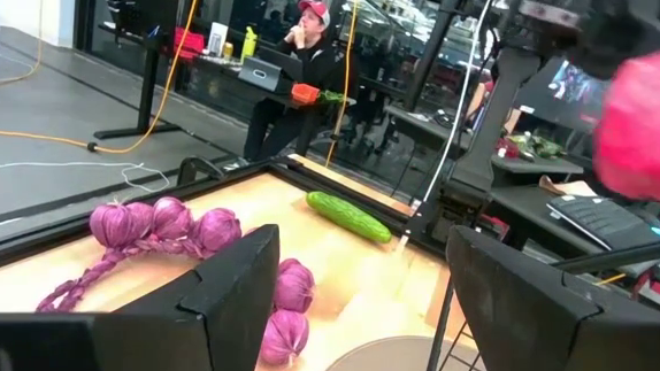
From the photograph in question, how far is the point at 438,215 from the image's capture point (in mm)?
692

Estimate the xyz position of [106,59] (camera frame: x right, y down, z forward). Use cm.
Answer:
(-254.4, -143.9, 416.0)

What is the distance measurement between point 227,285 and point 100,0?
508.7 centimetres

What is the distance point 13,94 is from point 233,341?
12.256ft

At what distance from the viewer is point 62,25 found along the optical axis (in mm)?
3995

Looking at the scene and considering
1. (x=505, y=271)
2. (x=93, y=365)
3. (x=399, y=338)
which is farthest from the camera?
(x=399, y=338)

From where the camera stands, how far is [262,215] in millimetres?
685

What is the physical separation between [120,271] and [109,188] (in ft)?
6.378

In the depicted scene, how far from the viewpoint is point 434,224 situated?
72.0 cm

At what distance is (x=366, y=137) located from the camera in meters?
3.386

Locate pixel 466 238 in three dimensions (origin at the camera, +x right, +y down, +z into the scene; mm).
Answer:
(35, 13, 94)

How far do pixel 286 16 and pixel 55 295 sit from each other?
3.541m

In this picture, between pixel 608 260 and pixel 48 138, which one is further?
pixel 48 138

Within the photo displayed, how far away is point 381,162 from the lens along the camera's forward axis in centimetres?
339.7

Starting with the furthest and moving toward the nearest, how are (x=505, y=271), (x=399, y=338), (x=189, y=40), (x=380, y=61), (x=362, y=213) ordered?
1. (x=380, y=61)
2. (x=189, y=40)
3. (x=362, y=213)
4. (x=399, y=338)
5. (x=505, y=271)

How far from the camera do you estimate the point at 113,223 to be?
1.309 ft

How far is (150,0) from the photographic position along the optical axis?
2214 millimetres

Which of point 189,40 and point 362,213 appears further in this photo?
point 189,40

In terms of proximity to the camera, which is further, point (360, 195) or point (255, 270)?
point (360, 195)

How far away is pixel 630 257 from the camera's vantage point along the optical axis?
58.4cm

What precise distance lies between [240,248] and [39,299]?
38.3 cm

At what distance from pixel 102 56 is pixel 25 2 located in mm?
804

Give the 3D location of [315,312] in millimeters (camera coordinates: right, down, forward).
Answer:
(-19, 165, 484)
